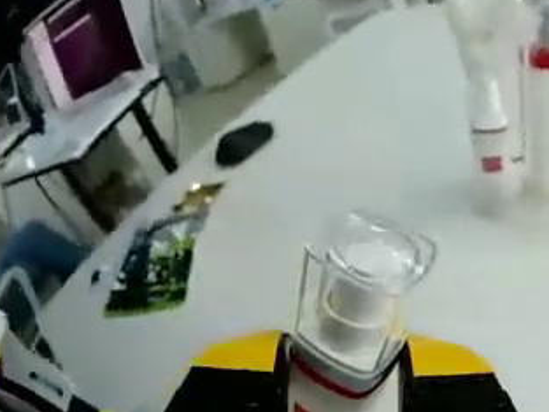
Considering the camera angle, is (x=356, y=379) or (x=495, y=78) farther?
(x=495, y=78)

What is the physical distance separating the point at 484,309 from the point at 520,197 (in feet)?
0.390

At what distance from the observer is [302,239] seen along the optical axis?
35.4 centimetres

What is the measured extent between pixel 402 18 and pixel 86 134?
822mm

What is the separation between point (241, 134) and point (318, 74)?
0.879 ft

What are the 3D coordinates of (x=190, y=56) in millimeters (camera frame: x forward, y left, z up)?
(3515, 903, 1481)

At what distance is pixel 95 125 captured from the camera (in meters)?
0.570

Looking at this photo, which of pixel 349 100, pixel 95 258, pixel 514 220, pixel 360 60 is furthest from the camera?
pixel 360 60

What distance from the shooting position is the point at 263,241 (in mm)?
375

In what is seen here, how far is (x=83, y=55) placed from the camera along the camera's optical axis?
0.665 m

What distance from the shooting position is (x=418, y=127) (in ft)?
1.389

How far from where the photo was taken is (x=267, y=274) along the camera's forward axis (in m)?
0.336

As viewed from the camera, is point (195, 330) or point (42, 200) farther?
point (42, 200)

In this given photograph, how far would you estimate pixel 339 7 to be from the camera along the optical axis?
1.888 m

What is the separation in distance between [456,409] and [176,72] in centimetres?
415.4

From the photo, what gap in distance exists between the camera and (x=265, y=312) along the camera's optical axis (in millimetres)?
301

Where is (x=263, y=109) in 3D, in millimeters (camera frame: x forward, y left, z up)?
(665, 21, 175)

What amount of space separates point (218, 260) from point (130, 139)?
1.798 metres

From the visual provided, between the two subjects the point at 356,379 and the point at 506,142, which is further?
the point at 506,142

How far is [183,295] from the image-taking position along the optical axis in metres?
0.357

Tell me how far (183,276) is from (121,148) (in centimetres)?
185.9

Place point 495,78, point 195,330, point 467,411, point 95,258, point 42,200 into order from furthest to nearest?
point 42,200 → point 95,258 → point 195,330 → point 495,78 → point 467,411

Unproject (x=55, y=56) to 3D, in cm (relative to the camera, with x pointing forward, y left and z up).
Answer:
(69.3, 51.7, 31.3)
